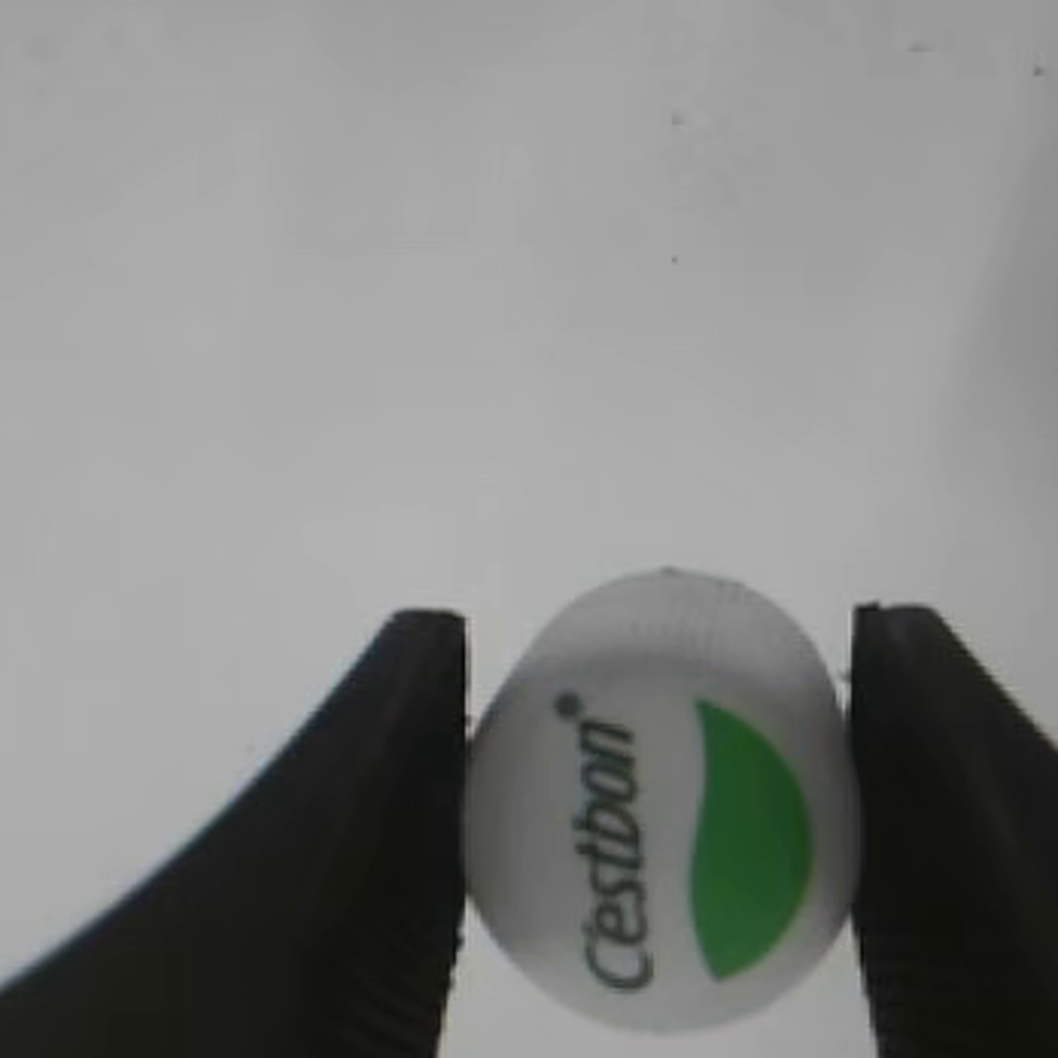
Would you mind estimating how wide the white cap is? 28 mm
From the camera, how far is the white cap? 104 mm
